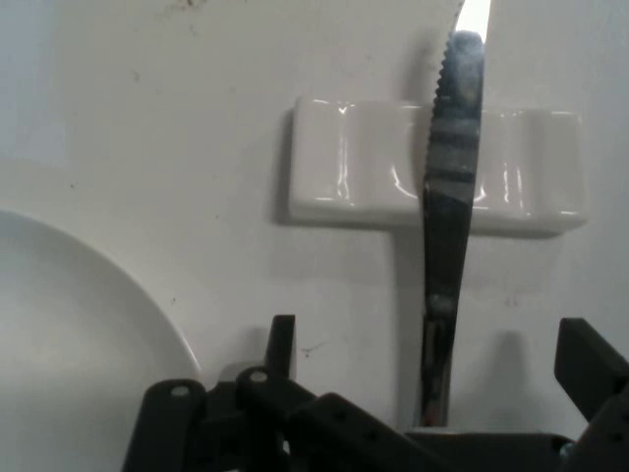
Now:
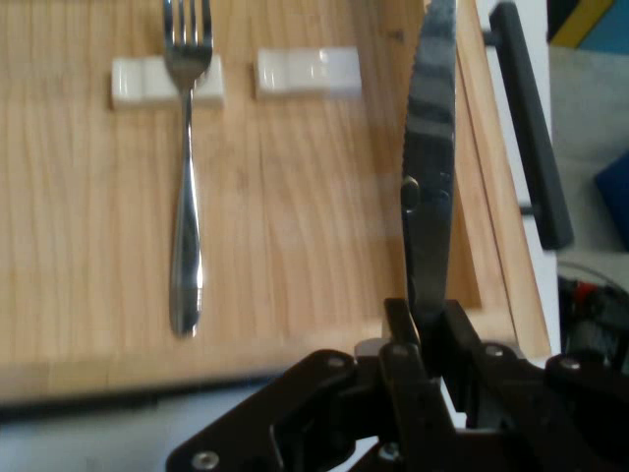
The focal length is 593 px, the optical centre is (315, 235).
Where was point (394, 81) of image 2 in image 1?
out of view
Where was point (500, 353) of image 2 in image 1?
on the gripper
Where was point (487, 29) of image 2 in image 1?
out of view
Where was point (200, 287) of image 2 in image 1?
out of view
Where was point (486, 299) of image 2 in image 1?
out of view
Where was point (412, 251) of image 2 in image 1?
moved
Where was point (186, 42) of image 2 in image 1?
out of view
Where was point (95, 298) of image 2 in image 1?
out of view
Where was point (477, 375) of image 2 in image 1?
on the gripper
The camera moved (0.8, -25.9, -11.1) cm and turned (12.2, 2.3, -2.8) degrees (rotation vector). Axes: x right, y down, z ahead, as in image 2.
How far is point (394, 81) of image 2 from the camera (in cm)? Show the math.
In image 1: out of view, so can't triangulate
Depth ≈ 43.9 cm
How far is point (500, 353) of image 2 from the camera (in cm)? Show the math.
In image 1: it moves with the camera, so can't triangulate
Depth ≈ 14.0 cm
